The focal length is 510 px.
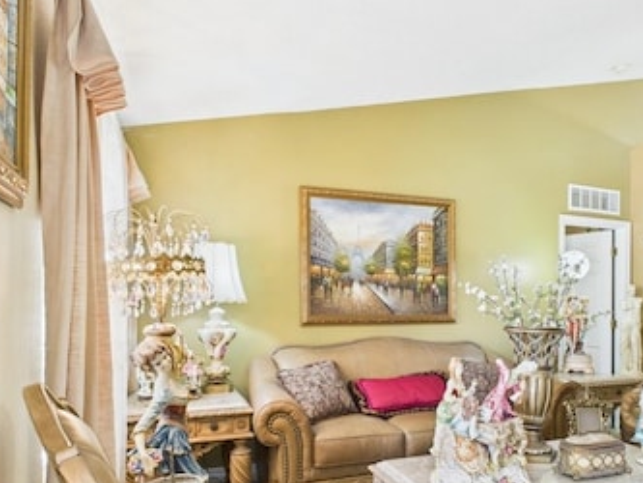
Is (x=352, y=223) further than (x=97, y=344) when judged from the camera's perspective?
Yes

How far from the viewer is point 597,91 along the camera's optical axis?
497 cm

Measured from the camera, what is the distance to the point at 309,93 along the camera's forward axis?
371 cm

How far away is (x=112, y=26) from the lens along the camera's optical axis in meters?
2.41

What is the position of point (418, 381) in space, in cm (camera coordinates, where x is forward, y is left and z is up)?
(354, -72, -103)

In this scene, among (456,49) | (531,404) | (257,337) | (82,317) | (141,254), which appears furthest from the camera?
(257,337)

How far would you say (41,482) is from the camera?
155cm

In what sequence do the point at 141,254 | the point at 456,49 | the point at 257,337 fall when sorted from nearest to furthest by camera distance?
the point at 141,254 < the point at 456,49 < the point at 257,337

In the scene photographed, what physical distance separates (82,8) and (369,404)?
2.72 meters

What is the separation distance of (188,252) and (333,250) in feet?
5.08

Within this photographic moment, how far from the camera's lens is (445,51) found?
3.31 m

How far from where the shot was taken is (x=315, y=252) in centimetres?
409

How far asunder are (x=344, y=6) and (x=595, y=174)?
3.69 metres

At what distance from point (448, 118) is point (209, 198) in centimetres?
223

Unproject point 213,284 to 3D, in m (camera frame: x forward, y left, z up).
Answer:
(3.51, 0.71, -0.32)

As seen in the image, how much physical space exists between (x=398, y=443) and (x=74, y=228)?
2.34 metres

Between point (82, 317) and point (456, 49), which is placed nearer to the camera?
point (82, 317)

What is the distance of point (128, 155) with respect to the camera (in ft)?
11.2

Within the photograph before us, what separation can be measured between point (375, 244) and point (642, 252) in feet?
9.26

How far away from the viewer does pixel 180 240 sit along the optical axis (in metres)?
3.79

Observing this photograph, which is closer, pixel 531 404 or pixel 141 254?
pixel 531 404

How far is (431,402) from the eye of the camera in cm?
342

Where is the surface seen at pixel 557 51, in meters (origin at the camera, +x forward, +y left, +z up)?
(3.74, -1.77, 1.39)
